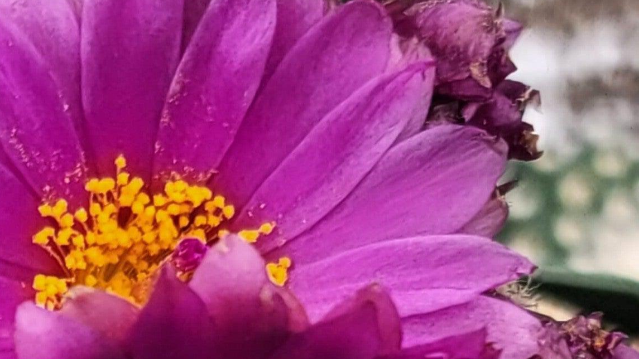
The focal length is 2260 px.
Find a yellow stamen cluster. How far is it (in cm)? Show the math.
Location: (130, 235)
Opposite edges: (44, 247), (269, 224)
Size in the image = √((269 - 44)² + (247 - 224)²) = 226 px
Physical size ≈ 1.2 cm
Depth = focal length · physical size / size in the image = 2260 · 1.2 / 226 = 12.0 cm
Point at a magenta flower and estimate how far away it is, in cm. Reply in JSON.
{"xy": [147, 151], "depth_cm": 12.2}
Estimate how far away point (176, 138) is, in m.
0.122
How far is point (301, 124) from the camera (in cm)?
12.1
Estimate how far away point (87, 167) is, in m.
0.122
